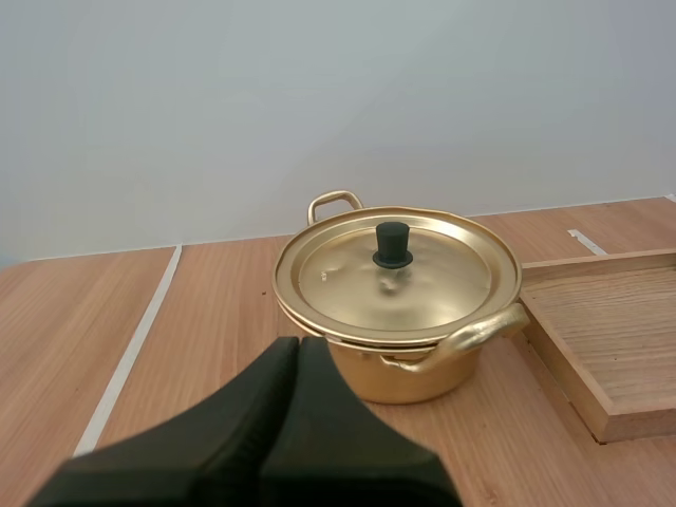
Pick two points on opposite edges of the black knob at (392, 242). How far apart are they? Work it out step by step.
Real span ≈ 3.1 cm
Opposite edges: (392, 222), (392, 268)
Apparent span = 268 − 222 = 46 px
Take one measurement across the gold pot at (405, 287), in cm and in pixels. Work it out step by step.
Real span ≈ 18.6 cm
Opposite edges: (320, 197), (474, 367)
Apparent span = √((474 − 320)² + (367 − 197)²) = 229 px
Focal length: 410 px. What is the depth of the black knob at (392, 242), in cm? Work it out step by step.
Distance from the camera = focal length × real span / apparent span = 410 × 3.1 / 46 = 27.6 cm
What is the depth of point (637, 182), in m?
0.51
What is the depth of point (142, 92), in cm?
39.8
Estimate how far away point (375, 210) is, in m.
0.36
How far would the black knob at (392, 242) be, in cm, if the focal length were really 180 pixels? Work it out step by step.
Distance from the camera = focal length × real span / apparent span = 180 × 3.1 / 46 = 12.1 cm
